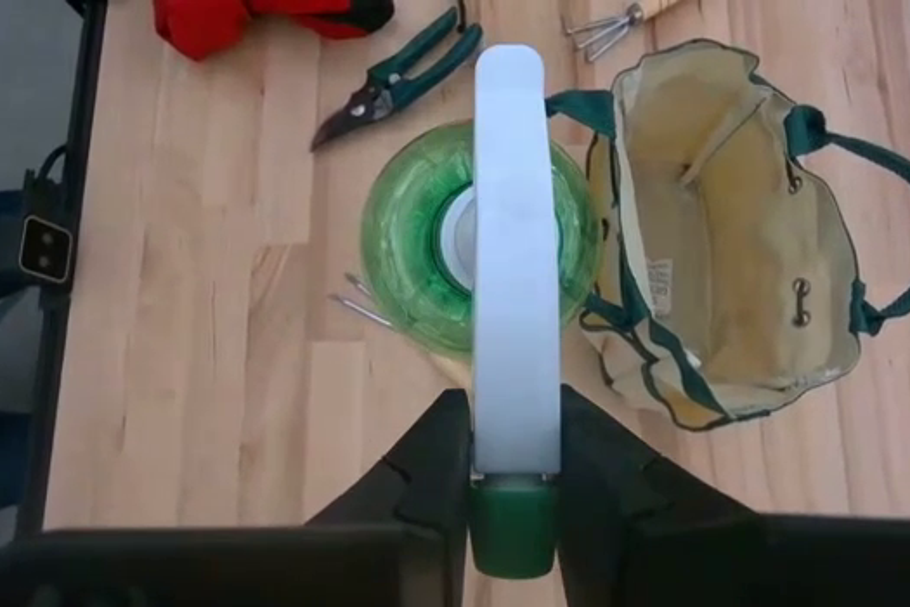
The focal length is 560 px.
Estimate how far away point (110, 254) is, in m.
0.458
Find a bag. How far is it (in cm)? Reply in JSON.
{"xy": [725, 318], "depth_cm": 39.5}
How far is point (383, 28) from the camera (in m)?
0.480
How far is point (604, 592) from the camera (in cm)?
7.0
